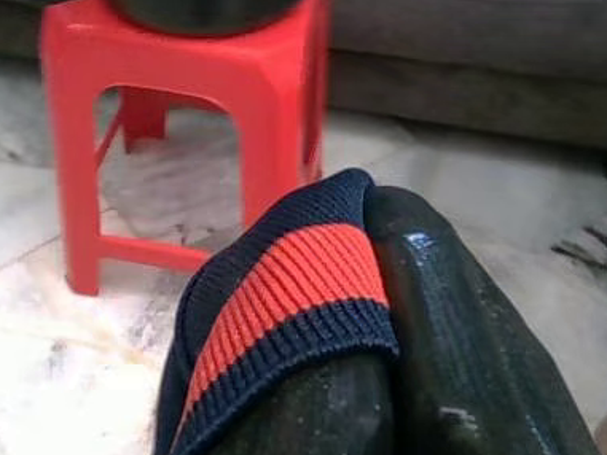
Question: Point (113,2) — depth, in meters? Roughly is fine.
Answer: It's about 0.58 meters away.

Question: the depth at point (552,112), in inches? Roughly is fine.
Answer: 41 inches from the camera.

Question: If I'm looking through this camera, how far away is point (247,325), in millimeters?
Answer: 61 millimeters, roughly.

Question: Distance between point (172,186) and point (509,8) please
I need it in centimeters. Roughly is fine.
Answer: Just about 56 centimeters.

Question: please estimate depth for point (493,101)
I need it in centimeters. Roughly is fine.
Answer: About 103 centimeters from the camera.

